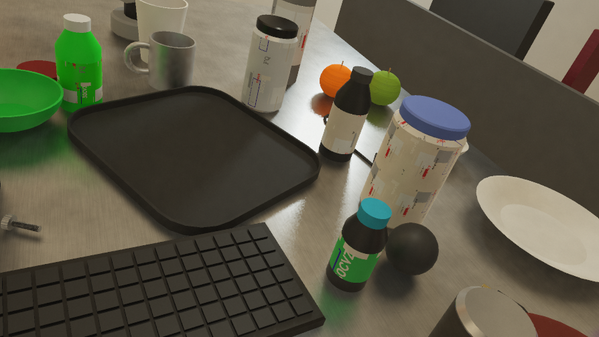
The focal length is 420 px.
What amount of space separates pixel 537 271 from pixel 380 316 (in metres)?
0.251

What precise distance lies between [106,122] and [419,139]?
401 millimetres

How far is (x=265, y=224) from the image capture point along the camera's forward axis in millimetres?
457

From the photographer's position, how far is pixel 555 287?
512 mm

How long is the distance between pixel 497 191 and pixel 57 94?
0.636 meters

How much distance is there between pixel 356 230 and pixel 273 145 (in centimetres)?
25.7

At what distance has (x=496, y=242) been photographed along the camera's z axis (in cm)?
55.8

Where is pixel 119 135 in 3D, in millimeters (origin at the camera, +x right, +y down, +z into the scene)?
(-232, -42, 543)

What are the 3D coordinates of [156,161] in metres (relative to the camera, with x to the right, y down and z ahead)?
(-0.176, -0.009, 0.519)

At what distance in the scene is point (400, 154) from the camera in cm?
47.5

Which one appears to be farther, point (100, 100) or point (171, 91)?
point (171, 91)

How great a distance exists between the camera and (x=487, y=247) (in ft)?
1.789

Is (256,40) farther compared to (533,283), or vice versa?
(256,40)

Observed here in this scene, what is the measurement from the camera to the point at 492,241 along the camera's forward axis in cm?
55.9

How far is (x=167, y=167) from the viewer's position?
0.514 metres

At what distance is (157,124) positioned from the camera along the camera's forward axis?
0.586m

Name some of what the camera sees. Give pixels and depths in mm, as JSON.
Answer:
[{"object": "jar", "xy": [416, 157], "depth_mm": 465}, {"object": "tray", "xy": [193, 156], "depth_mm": 546}, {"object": "bolt", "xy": [13, 222], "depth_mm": 384}]

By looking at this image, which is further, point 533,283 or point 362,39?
point 362,39
